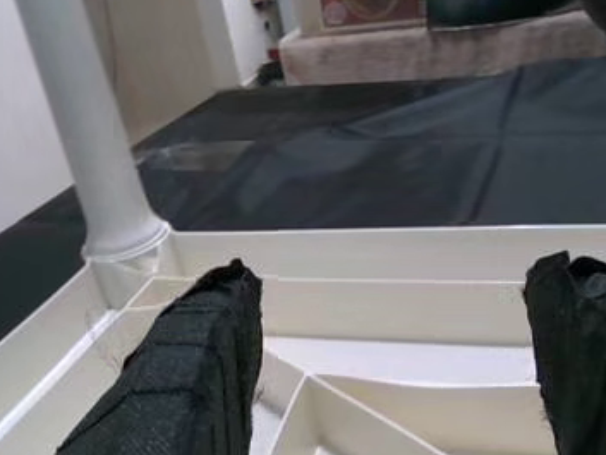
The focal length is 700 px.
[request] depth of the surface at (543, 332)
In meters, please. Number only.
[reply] 0.097
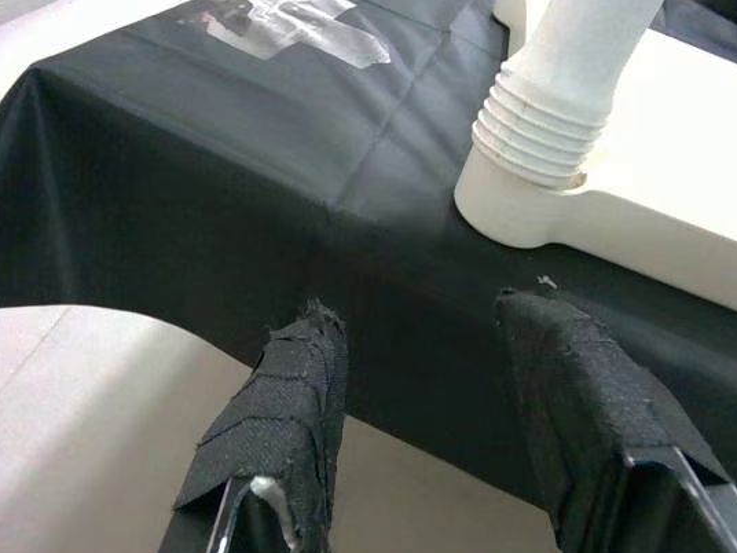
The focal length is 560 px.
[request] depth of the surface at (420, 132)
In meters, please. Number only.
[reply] 0.328
